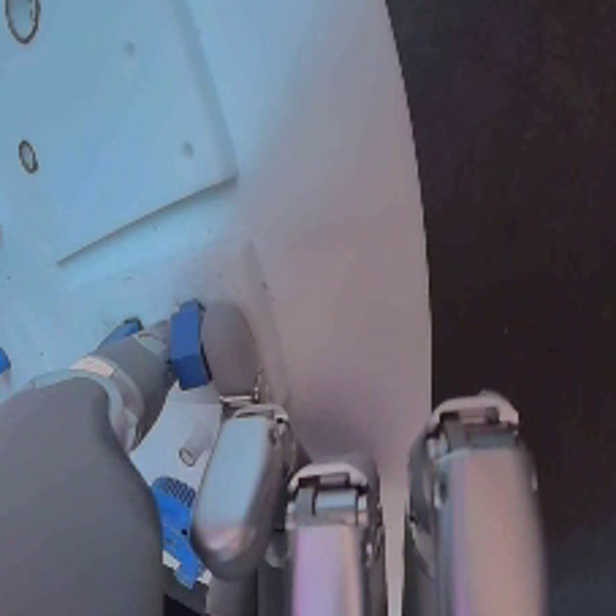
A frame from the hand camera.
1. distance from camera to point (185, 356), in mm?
111
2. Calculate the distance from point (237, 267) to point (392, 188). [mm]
50
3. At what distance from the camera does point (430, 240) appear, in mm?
102
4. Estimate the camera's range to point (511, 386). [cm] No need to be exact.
11
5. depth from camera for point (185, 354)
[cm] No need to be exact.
11
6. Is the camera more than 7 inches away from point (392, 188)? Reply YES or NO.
NO
